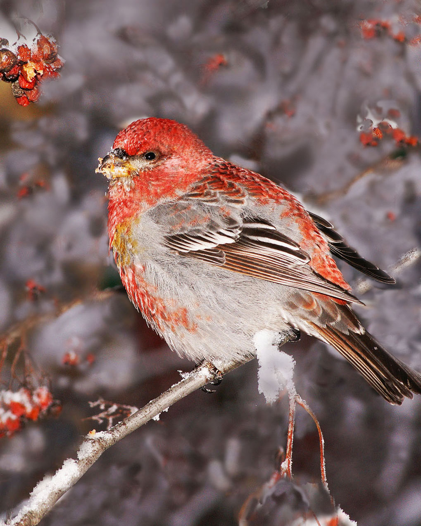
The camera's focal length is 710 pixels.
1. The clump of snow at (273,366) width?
0.7 inches
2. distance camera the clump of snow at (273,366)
13.4 inches
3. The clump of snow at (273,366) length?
1.3 inches
